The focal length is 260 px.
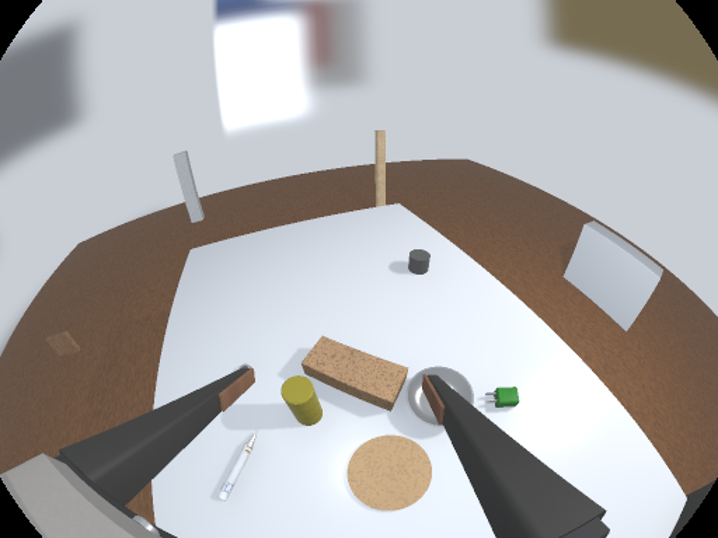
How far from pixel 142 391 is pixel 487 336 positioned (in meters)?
1.775

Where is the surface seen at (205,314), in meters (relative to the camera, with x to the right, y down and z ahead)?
(-0.319, 0.095, 0.467)

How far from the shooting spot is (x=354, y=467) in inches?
9.70

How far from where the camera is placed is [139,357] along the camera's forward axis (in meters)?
1.240

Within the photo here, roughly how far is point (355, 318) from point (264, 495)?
1.066 ft

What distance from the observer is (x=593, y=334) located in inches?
49.46

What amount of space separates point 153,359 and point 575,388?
200.0cm

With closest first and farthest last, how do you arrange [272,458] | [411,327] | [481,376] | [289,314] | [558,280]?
[272,458] < [481,376] < [411,327] < [289,314] < [558,280]

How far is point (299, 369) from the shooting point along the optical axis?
37.2 centimetres

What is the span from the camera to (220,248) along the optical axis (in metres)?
0.684

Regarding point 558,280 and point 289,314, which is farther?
point 558,280

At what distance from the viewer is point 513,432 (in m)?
0.260

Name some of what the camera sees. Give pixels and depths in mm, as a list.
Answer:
- cylinder [302, 399]: 256 mm
- bowl [420, 399]: 319 mm
- coaster [389, 472]: 238 mm
- plug [504, 397]: 291 mm
- box [355, 373]: 331 mm
- marker [236, 468]: 227 mm

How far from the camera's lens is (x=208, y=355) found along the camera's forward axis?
38.5 centimetres

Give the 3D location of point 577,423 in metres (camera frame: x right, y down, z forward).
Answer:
(0.329, 0.234, 0.240)

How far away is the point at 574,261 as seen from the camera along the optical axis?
1.642 meters

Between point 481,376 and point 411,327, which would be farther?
point 411,327

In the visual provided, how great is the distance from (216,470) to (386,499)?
21.8 centimetres
